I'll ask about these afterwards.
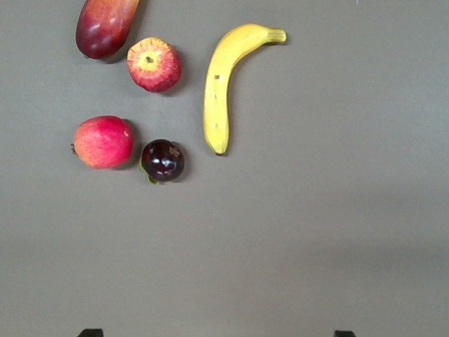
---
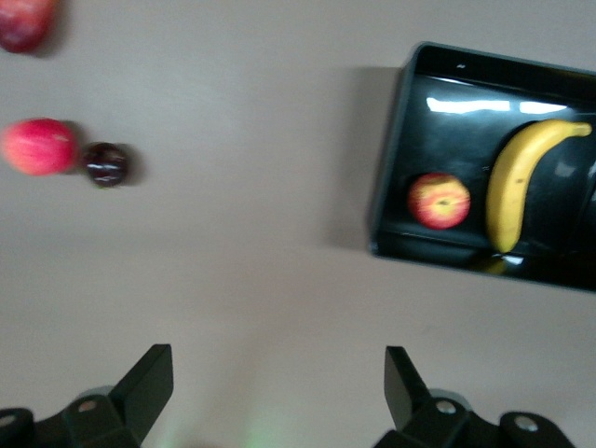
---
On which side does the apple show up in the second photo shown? right
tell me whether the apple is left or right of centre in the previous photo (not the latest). left
